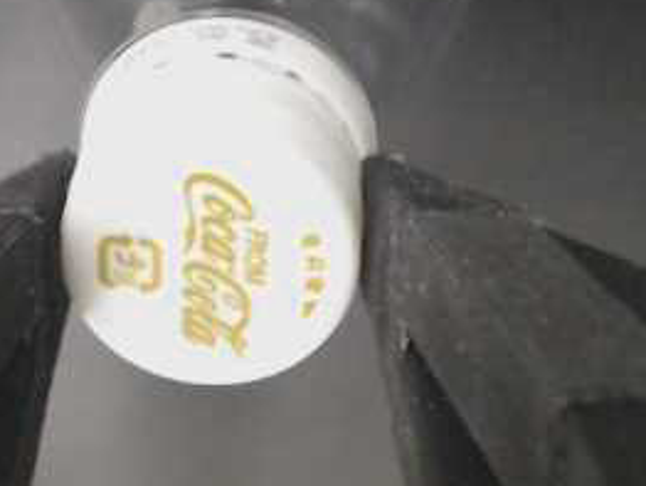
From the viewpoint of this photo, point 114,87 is 179 mm away.
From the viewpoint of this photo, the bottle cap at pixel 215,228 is 173 mm away.
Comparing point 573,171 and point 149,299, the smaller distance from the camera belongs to point 149,299.
